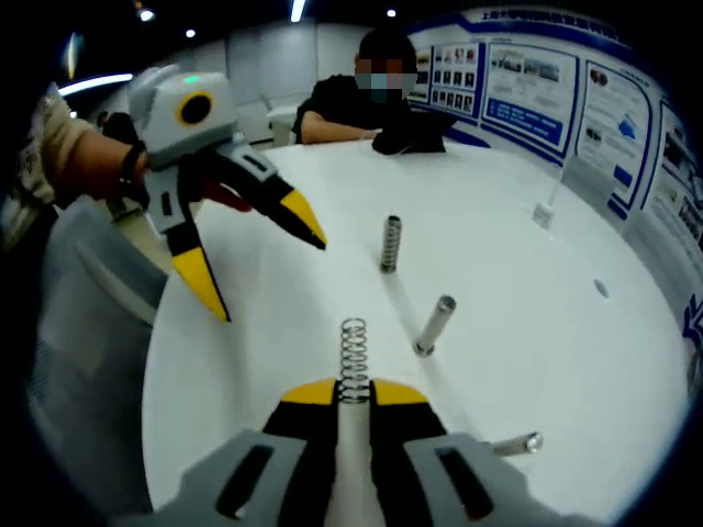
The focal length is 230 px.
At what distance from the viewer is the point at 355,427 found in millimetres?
125

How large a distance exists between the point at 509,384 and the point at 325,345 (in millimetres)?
152

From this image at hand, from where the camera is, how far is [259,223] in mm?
286

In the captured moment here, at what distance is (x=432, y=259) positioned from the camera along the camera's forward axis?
0.240 meters

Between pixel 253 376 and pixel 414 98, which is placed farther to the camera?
pixel 414 98

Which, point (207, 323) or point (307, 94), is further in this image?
point (307, 94)

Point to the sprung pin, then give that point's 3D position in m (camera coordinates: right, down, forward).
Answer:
[390,243], at (0.031, -0.025, 0.200)

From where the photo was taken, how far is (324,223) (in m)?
0.286

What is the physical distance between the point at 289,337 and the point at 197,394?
0.303 ft

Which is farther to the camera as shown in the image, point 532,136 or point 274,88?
point 274,88

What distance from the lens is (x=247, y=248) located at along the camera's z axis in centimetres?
24.9

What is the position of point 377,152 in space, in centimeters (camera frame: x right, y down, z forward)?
(5.7, -30.4, 53.0)

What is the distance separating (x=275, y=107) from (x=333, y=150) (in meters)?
4.191

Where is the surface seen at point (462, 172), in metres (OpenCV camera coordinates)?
(0.250, -0.229, 0.460)

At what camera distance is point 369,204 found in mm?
323

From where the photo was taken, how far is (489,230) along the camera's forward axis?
0.289 m

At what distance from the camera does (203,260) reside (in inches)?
4.49

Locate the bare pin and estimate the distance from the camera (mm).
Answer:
(434,325), 138 mm

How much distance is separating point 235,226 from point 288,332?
19.0cm

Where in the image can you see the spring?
(352, 356)
